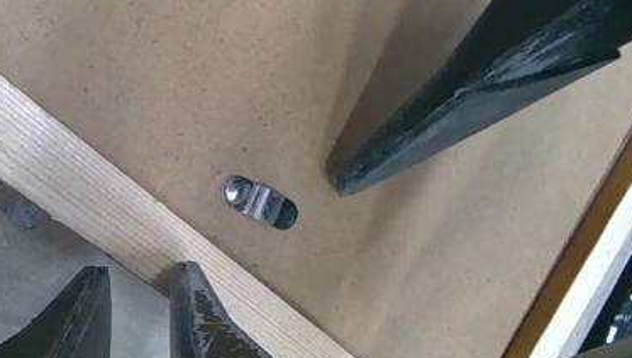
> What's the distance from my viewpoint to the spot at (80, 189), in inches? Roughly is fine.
Roughly 5 inches
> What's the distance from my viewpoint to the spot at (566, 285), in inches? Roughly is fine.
Roughly 10 inches
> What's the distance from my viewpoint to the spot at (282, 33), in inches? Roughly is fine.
Roughly 6 inches
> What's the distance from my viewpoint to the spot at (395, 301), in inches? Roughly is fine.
Roughly 8 inches
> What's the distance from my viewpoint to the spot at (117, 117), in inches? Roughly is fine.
Roughly 5 inches
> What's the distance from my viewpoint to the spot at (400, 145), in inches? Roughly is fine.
Roughly 6 inches
